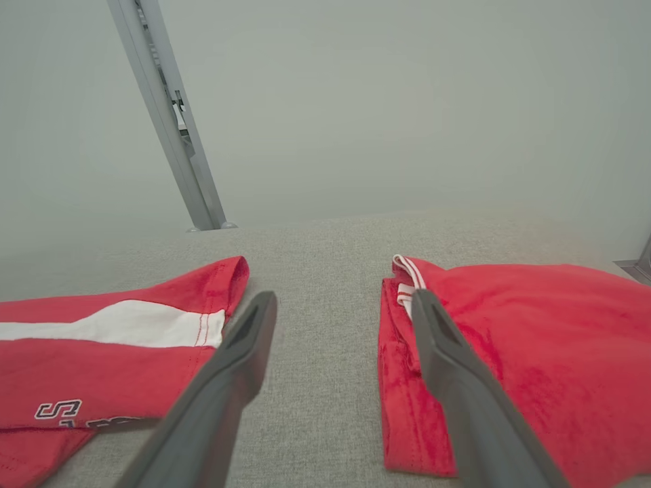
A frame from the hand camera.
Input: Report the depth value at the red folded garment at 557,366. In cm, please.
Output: approx. 16.4 cm
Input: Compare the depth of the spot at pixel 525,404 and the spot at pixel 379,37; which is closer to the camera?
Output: the spot at pixel 525,404
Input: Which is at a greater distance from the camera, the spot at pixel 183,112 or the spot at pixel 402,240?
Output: the spot at pixel 183,112
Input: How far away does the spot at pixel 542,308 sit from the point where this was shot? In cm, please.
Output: approx. 21.8 cm
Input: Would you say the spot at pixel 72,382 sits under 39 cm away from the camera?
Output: yep
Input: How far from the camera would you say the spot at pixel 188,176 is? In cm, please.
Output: approx. 58.0 cm
